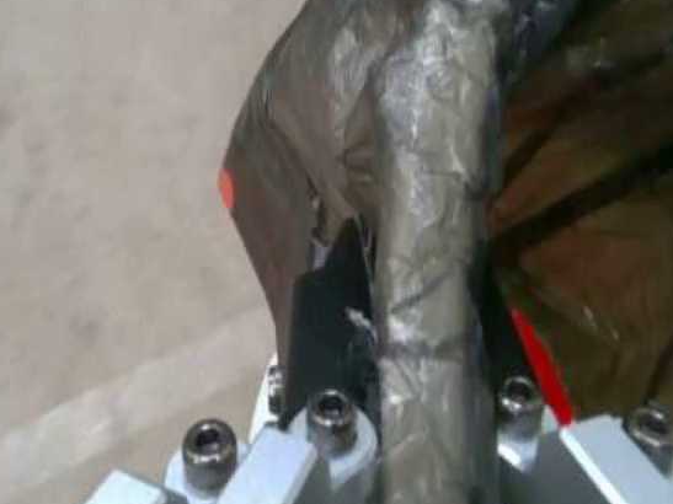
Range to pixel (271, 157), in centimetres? ~16.2 centimeters
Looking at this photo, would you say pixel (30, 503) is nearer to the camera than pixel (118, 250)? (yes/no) yes
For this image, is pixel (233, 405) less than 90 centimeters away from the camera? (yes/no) yes
